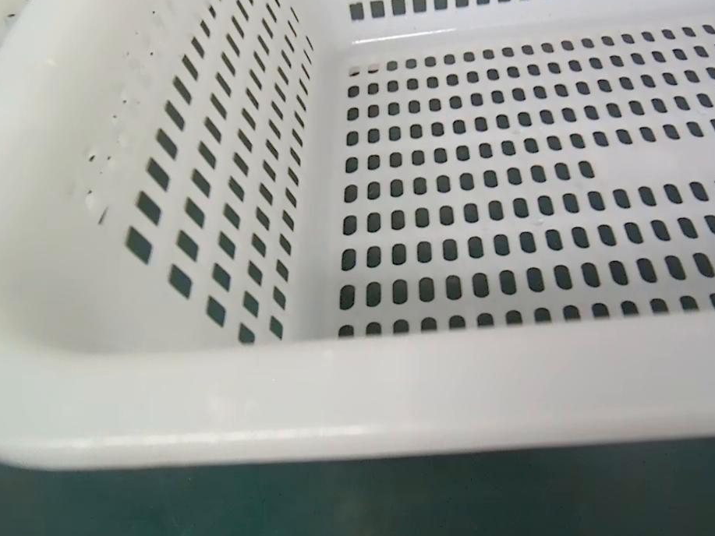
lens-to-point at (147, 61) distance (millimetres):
135
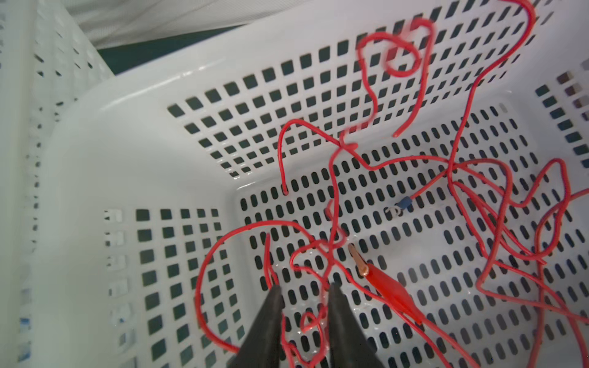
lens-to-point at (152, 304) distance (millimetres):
106
